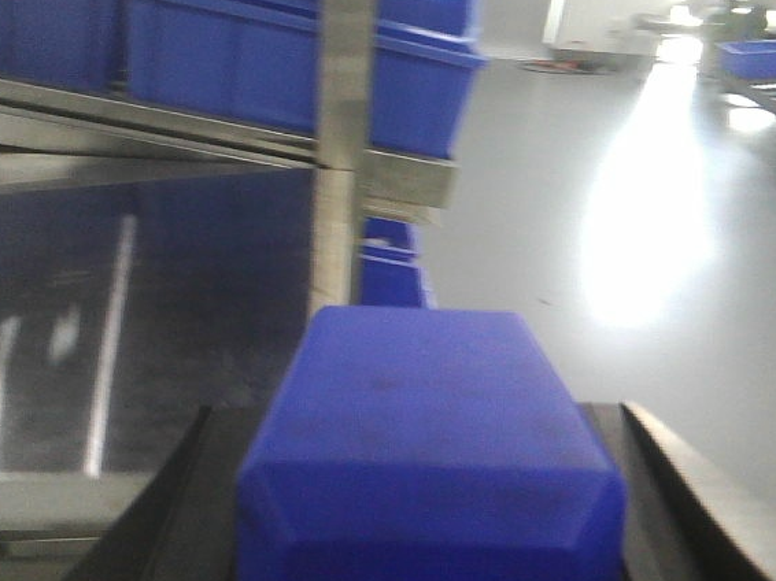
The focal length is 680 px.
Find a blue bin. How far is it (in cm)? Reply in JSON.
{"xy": [425, 474], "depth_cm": 7.3}
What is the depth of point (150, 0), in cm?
83.8
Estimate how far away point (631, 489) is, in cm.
9.3
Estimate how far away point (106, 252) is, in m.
0.638
